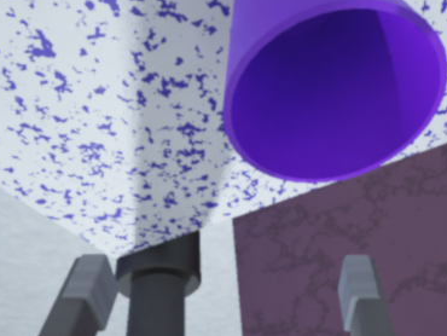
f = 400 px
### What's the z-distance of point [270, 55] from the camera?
230 mm.

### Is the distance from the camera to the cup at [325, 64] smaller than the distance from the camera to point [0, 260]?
Yes.

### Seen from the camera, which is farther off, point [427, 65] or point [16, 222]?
Point [16, 222].

